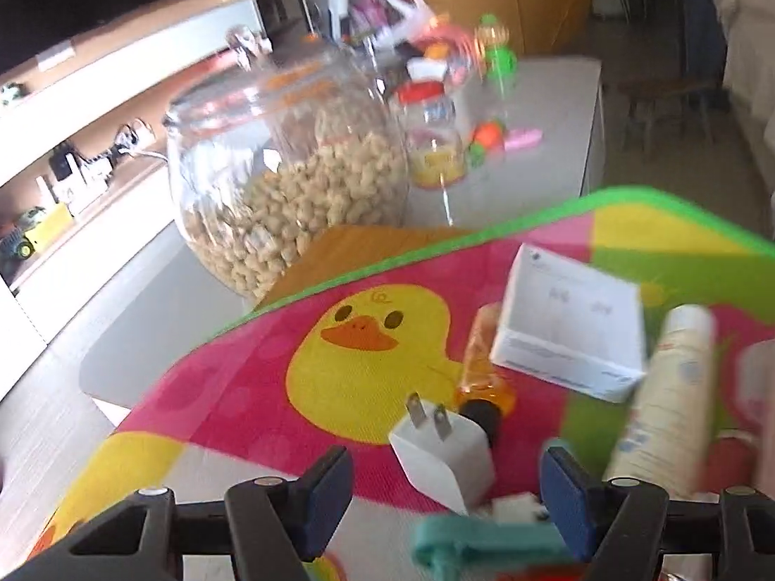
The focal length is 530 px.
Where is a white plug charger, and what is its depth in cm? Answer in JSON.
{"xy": [442, 460], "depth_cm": 18.8}
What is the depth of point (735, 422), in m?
0.22
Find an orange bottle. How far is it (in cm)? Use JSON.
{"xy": [485, 365], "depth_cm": 25.3}
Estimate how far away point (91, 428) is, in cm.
117.1
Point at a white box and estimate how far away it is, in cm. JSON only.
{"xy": [569, 327], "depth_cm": 23.9}
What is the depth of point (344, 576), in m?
0.20
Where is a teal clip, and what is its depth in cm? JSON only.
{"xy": [481, 545], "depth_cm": 18.4}
